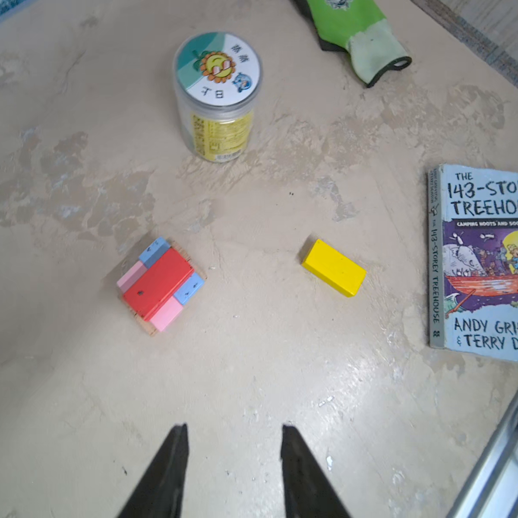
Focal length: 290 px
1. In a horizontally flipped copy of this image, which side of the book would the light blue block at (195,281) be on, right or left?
Right
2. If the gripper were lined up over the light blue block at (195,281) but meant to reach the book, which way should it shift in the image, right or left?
Right
